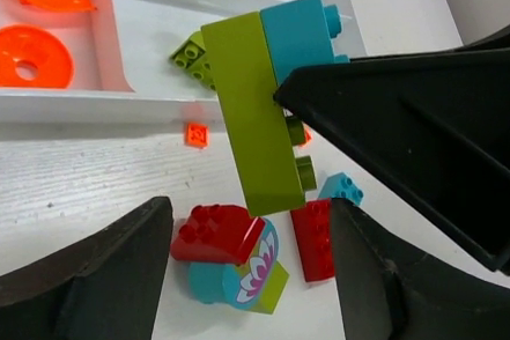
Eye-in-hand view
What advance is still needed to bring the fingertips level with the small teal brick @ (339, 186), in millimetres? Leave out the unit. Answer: 149
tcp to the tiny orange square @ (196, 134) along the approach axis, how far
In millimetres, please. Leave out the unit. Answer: 145
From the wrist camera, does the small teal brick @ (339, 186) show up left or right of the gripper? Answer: right
